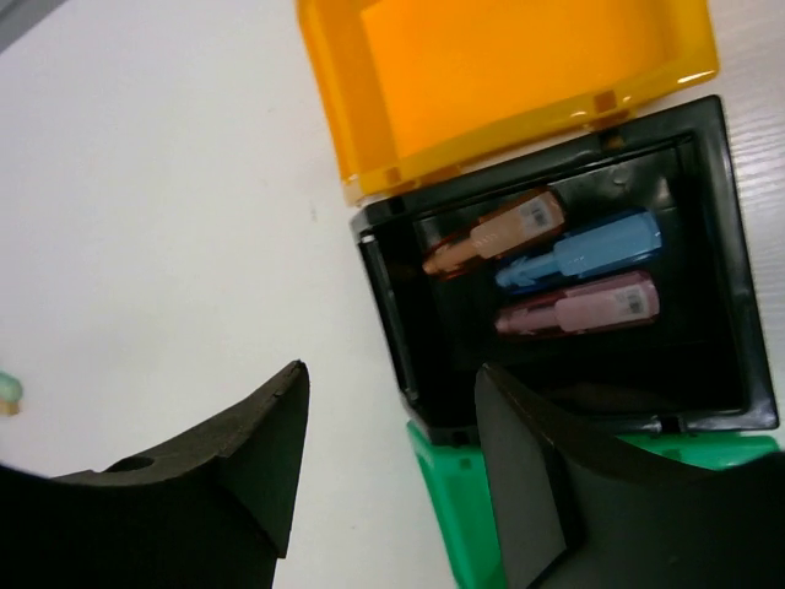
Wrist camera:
**If the gripper heads right from where it is now, is it moving away from the pink marker at (577, 304)?**
nope

**If the blue marker at (583, 249) stays put, which way does the black bin at (385, 295) go to reach it, right or left?**
right

**Does a leftward translation of the gripper move it toward the orange marker at (497, 231)?**
nope

